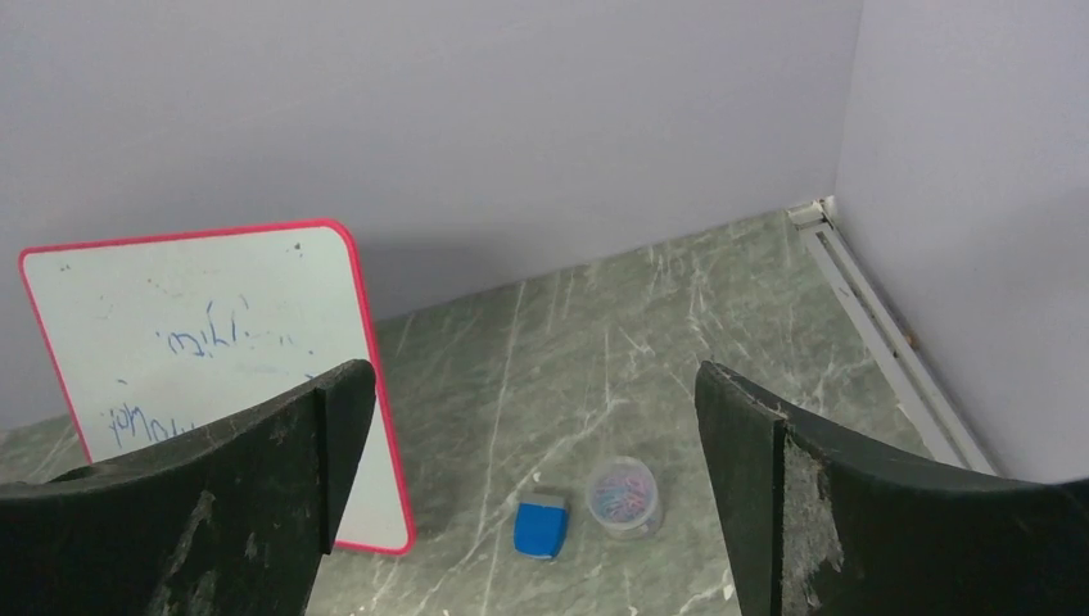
- Determine whether the small blue block @ (542,510) is narrower than 7 cm. Reply YES or NO.
- YES
- What is the distance between the camera and the small blue block @ (542,510)? Roughly is fine.
- The estimated depth of the small blue block @ (542,510) from the camera is 50 cm.
